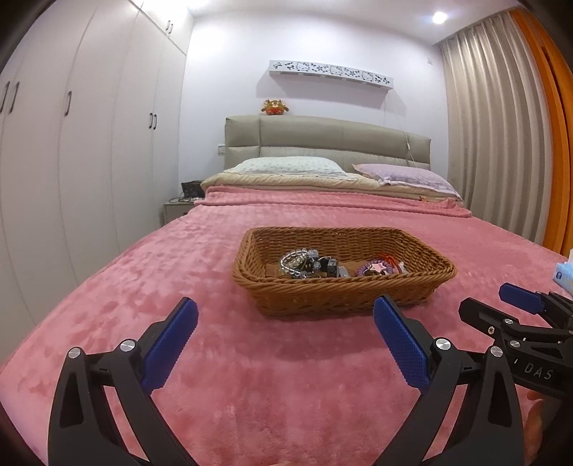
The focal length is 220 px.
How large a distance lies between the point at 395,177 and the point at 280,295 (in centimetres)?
128.5

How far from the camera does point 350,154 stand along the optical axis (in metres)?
1.667

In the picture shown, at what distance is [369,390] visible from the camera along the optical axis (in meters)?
0.142

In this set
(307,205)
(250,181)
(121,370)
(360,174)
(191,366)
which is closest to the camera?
(121,370)

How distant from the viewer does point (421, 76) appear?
1.591 m

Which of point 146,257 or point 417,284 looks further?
point 146,257

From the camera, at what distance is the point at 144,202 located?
4.376 feet

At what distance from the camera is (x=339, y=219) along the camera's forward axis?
735 millimetres

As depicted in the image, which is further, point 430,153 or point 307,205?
point 430,153

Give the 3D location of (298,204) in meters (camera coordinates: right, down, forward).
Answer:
(0.050, -0.139, 0.939)

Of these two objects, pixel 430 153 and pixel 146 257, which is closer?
pixel 146 257

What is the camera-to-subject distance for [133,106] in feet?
3.245

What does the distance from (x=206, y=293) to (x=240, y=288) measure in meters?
0.048

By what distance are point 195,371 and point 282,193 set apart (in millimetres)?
1007

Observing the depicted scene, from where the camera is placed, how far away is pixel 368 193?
119.0 centimetres

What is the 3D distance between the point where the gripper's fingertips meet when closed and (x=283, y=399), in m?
0.093

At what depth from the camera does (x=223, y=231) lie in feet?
1.819

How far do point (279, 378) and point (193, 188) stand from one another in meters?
1.926

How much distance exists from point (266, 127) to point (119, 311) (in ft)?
5.577

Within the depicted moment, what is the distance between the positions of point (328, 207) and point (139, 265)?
0.749 m

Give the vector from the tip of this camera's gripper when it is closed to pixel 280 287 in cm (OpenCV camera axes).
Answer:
(-0.5, 1.2, 7.3)

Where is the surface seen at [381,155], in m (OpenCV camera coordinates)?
(0.825, -0.712, 1.693)

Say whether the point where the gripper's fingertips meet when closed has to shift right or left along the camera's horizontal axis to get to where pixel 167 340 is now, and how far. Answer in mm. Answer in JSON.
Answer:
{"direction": "left", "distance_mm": 49}

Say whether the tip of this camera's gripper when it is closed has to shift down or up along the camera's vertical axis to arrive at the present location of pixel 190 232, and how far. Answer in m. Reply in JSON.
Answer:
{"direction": "up", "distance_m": 0.047}

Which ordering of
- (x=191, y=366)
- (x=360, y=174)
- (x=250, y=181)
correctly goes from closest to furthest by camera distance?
(x=191, y=366), (x=250, y=181), (x=360, y=174)

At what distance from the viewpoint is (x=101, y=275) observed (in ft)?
0.930

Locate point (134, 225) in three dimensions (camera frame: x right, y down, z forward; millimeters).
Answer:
(-1029, -79, 1241)
